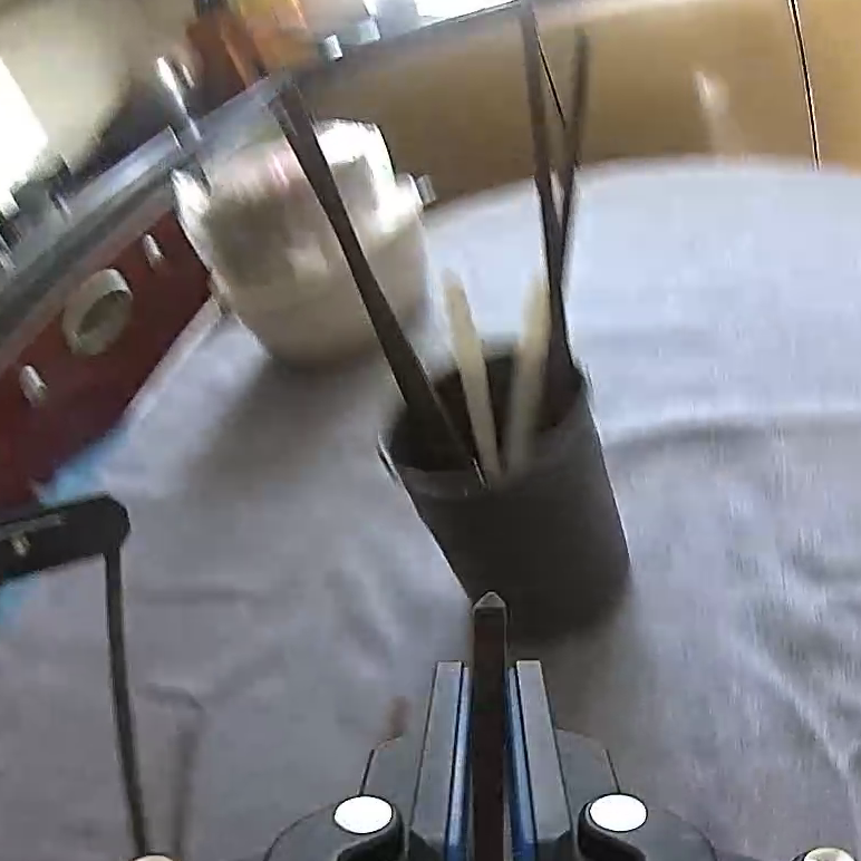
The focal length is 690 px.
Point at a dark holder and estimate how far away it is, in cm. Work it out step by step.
Location: (538, 538)
Edges: (432, 534), (611, 488)
Size in the image = √((611 − 432)² + (534 − 488)²) = 185 px
Real size ≈ 7.0 cm
Depth = focal length × real size / size in the image = 690 × 7.0 / 185 = 26.1 cm
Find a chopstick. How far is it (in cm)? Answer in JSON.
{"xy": [445, 452], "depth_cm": 27.8}
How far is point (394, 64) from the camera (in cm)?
97.6
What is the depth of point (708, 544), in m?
0.30
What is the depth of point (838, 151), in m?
0.95
